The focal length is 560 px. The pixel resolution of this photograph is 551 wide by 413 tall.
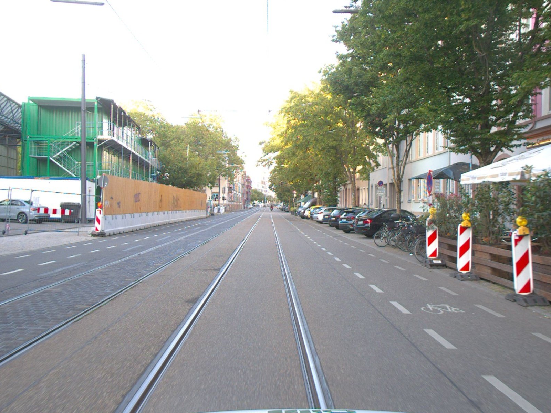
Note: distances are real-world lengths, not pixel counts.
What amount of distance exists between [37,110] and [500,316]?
41888 millimetres

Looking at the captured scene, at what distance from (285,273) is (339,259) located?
370 centimetres

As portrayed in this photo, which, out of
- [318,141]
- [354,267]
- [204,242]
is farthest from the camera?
[318,141]

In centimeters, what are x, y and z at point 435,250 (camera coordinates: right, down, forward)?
(433, 112, 1503)

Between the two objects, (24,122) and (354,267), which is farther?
(24,122)

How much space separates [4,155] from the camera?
51102 mm

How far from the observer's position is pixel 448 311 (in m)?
8.35

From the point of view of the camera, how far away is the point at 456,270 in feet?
44.9

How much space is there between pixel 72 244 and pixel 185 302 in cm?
1562

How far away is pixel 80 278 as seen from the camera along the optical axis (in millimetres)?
11532

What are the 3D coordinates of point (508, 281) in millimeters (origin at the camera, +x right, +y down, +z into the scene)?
(4867, 1483, 11538)

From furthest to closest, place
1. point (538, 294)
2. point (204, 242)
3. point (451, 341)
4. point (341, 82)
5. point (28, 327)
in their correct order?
point (341, 82), point (204, 242), point (538, 294), point (28, 327), point (451, 341)

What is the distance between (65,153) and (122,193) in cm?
1366

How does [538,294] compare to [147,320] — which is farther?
[538,294]

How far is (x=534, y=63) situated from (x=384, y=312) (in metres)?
8.74

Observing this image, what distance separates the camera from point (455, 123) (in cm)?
1574

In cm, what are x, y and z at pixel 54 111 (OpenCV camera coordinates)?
(-1711, -699, 4319)

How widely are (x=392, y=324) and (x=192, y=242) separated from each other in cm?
1645

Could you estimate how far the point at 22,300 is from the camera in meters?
8.91

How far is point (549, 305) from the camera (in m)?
9.07

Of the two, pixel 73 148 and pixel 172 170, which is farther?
pixel 172 170

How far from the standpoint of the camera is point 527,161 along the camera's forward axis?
1125cm

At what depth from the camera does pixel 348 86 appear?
26.6m
